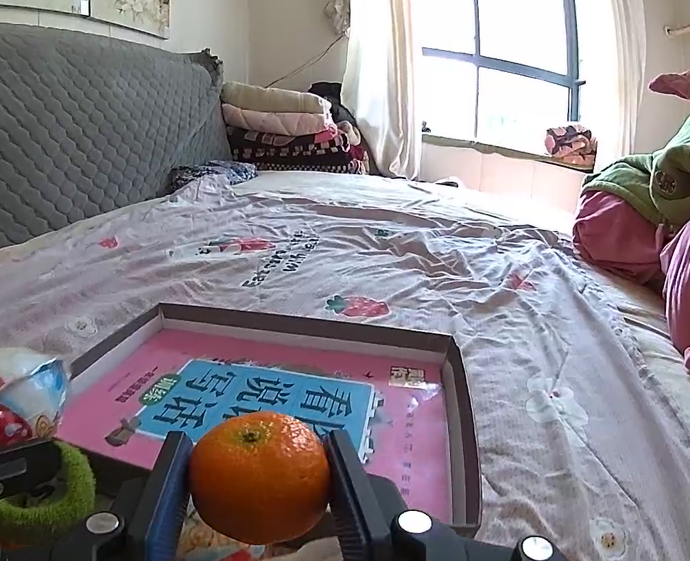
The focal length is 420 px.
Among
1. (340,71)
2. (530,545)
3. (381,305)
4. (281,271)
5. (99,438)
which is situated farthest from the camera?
(340,71)

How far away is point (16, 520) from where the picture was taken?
0.132 meters

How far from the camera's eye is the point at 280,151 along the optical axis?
76.26 inches

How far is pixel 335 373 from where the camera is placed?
36.2 cm

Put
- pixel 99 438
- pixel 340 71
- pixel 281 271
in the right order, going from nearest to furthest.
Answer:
pixel 99 438, pixel 281 271, pixel 340 71

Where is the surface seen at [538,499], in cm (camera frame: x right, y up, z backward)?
(13.7, -13.7, -23.3)

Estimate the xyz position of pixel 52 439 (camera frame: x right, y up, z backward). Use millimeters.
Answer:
(-113, -61, -127)

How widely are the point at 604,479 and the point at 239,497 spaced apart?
0.963 ft

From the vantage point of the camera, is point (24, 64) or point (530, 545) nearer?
point (530, 545)

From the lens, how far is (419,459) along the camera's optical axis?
0.260 metres

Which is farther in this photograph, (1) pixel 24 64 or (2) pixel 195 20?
(2) pixel 195 20

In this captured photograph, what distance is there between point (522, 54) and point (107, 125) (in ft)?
10.942

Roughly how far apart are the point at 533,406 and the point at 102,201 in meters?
1.128

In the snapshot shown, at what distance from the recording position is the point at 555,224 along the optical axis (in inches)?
44.54

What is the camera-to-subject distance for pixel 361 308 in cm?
50.7

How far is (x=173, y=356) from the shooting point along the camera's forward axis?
0.369 m

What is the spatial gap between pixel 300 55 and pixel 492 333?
269.8 cm

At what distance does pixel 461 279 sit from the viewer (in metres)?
0.627

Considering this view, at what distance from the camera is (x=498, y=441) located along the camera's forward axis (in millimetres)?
289

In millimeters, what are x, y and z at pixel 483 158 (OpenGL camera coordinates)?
(985, 859, -2756)

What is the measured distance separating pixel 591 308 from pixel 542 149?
2.635 metres

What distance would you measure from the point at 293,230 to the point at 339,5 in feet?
7.878

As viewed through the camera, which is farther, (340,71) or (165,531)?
(340,71)
